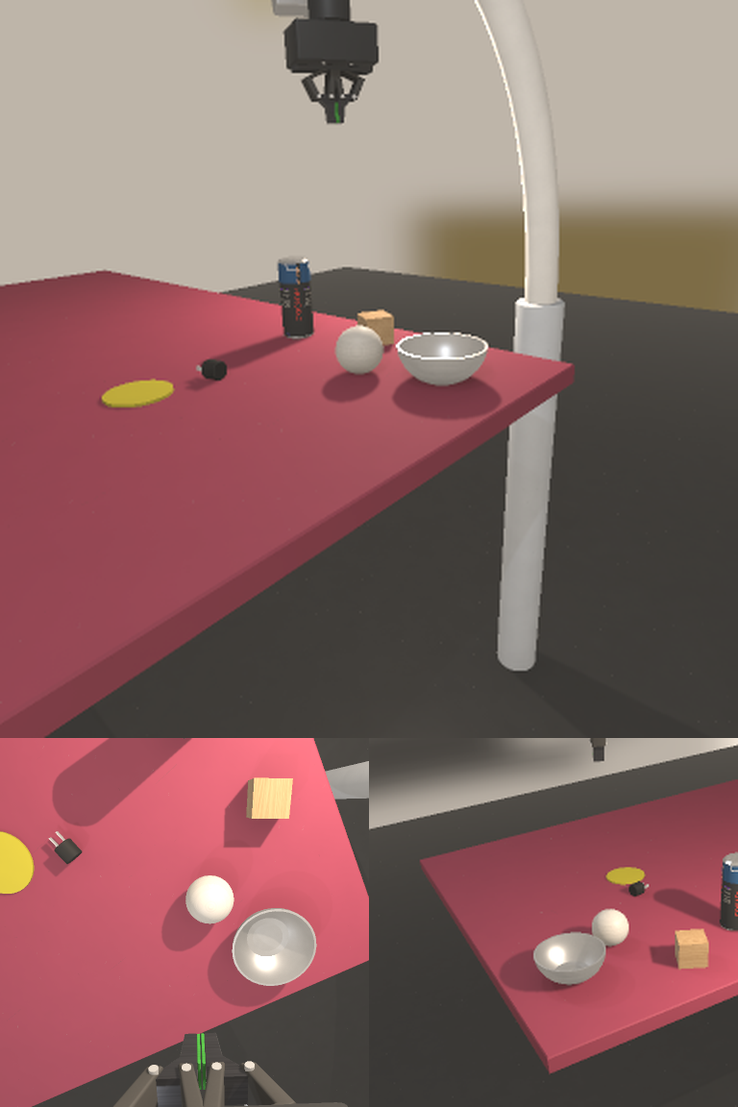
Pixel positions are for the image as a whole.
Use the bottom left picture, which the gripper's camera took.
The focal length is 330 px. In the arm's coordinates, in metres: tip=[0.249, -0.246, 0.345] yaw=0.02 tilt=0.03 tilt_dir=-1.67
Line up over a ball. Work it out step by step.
Ball: at (210, 899)
Going straight down, the gripper lands at: (196, 904)
Offset right in the picture ~ 0.017 m
Offset up in the picture ~ 0.008 m
Picture right, in the arm's axes = (cos(yaw), sin(yaw)) = (cos(0.02), sin(0.02)) = (1.000, 0.020)
Picture up, in the arm's axes = (-sin(yaw), cos(yaw)) = (-0.020, 1.000)
Move = offset right * picture right + offset up * picture up = 0.017 * (1.000, 0.020) + 0.008 * (-0.020, 1.000) = (0.017, 0.008) m
Goal = tip + move = (0.249, -0.246) + (0.017, 0.008) = (0.266, -0.238) m
Distance to move = sqrt(0.017**2 + 0.008**2) = 0.019 m
Lined up before the move (within 0.02 m)? 0.019 < 0.02, so yes
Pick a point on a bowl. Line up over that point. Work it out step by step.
Bowl: at (274, 947)
Going straight down, the gripper lands at: (196, 904)
Offset right in the picture ~ 0.119 m
Offset up in the picture ~ -0.090 m
Picture right, in the arm's axes = (cos(yaw), sin(yaw)) = (cos(0.02), sin(0.02)) = (1.000, 0.020)
Picture up, in the arm's axes = (-sin(yaw), cos(yaw)) = (-0.020, 1.000)
Move = offset right * picture right + offset up * picture up = 0.119 * (1.000, 0.020) + (-0.090) * (-0.020, 1.000) = (0.121, -0.088) m
Goal = tip + move = (0.249, -0.246) + (0.121, -0.088) = (0.370, -0.334) m
Distance to move = sqrt(0.121**2 + (-0.088)**2) = 0.150 m
Lined up before the move (within 0.02 m)? 0.150 >= 0.02, so no
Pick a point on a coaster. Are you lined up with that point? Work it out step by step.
Coaster: at (1, 862)
Going straight down, the gripper lands at: (196, 904)
Offset right in the picture ~ -0.274 m
Offset up in the picture ~ 0.053 m
Picture right, in the arm's axes = (cos(yaw), sin(yaw)) = (cos(0.02), sin(0.02)) = (1.000, 0.020)
Picture up, in the arm's axes = (-sin(yaw), cos(yaw)) = (-0.020, 1.000)
Move = offset right * picture right + offset up * picture up = -0.274 * (1.000, 0.020) + 0.053 * (-0.020, 1.000) = (-0.275, 0.048) m
Goal = tip + move = (0.249, -0.246) + (-0.275, 0.048) = (-0.026, -0.198) m
Distance to move = sqrt((-0.275)**2 + 0.048**2) = 0.279 m
Lined up (within 0.02 m)? 0.279 >= 0.02, so no
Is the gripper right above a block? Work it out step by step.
Block: at (269, 798)
Going straight down, the gripper lands at: (196, 904)
Offset right in the picture ~ 0.093 m
Offset up in the picture ~ 0.128 m
Picture right, in the arm's axes = (cos(yaw), sin(yaw)) = (cos(0.02), sin(0.02)) = (1.000, 0.020)
Picture up, in the arm's axes = (-sin(yaw), cos(yaw)) = (-0.020, 1.000)
Move = offset right * picture right + offset up * picture up = 0.093 * (1.000, 0.020) + 0.128 * (-0.020, 1.000) = (0.090, 0.130) m
Goal = tip + move = (0.249, -0.246) + (0.090, 0.130) = (0.339, -0.116) m
Distance to move = sqrt(0.090**2 + 0.130**2) = 0.158 m
Lined up (within 0.02 m)? 0.158 >= 0.02, so no
